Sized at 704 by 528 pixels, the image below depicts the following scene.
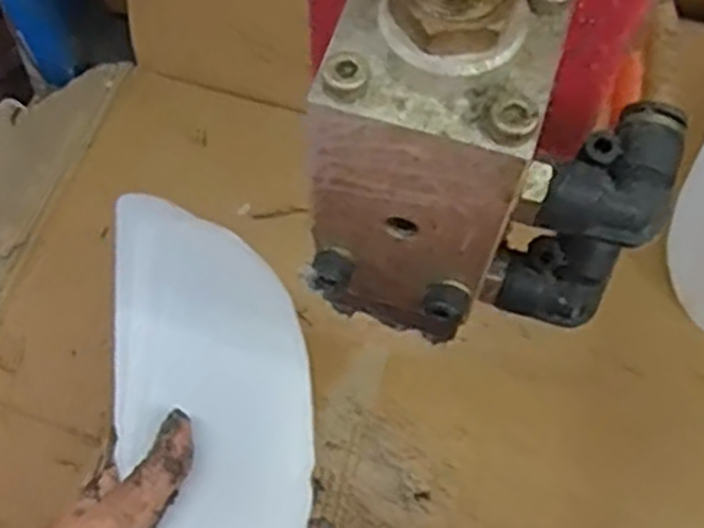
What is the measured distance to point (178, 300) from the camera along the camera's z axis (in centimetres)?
35.8

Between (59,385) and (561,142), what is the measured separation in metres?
0.41

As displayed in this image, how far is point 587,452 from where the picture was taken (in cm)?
47.4

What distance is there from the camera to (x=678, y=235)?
49.5 centimetres

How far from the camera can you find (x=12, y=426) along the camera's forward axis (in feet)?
1.60

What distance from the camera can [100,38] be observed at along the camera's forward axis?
593 millimetres

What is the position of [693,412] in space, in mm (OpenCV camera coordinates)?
(194, 87, 483)

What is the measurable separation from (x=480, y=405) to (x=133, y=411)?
0.22 m

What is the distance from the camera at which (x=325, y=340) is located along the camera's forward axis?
0.49m

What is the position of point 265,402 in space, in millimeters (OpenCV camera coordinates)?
(-38, 60, 351)

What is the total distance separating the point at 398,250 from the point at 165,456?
7.79 inches

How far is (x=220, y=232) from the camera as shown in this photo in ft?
1.23

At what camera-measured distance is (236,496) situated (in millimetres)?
339

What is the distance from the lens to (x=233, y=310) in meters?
0.36

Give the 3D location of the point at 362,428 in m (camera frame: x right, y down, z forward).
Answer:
(0.005, 0.096, 0.474)
